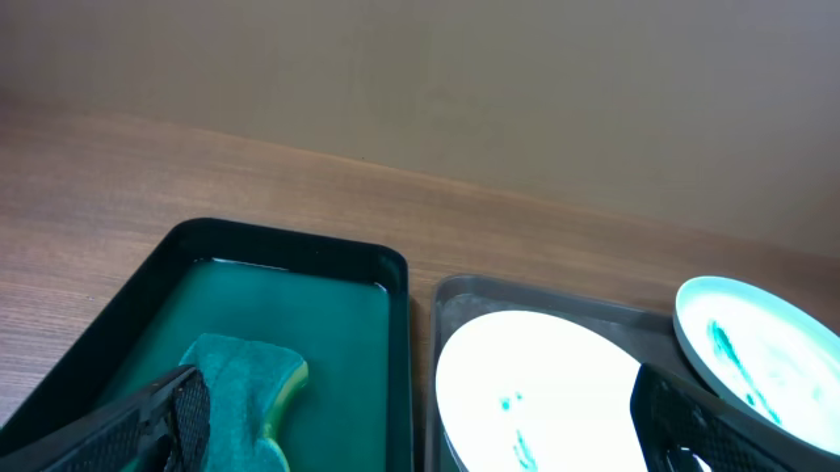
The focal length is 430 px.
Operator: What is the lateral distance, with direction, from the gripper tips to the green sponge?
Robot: 3.8 inches left
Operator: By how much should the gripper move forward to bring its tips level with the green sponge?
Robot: around 4.5 inches
